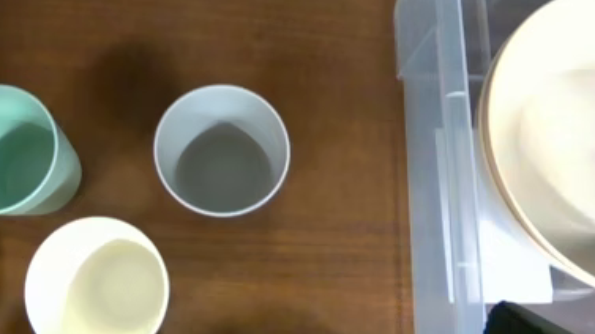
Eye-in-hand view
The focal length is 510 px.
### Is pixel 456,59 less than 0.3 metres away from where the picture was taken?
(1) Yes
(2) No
1

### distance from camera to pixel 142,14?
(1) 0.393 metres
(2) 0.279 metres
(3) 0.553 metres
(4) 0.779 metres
1

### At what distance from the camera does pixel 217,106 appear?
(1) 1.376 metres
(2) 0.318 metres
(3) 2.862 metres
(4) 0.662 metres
2

